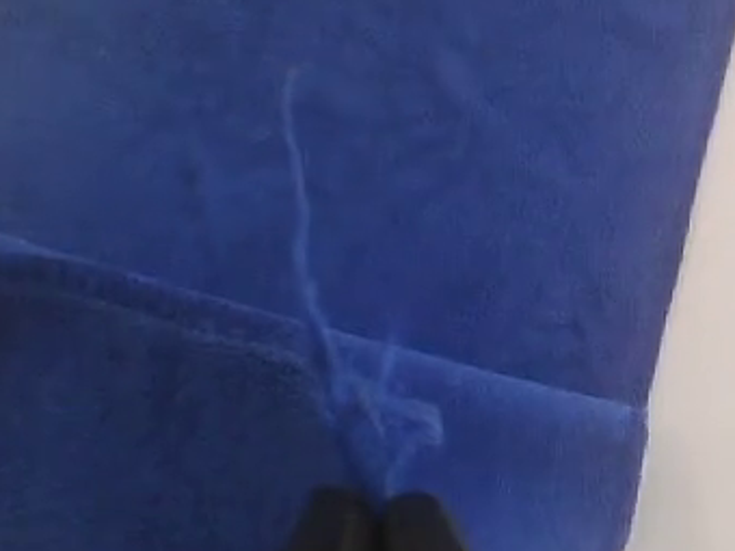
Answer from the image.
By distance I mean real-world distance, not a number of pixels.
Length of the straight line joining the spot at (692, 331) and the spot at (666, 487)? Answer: 5.2 cm
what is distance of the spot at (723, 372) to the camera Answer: 34.3 cm
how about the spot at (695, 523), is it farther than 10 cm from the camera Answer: yes
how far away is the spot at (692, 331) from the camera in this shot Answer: 34.9 cm
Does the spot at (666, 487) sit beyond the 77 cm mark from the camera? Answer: no
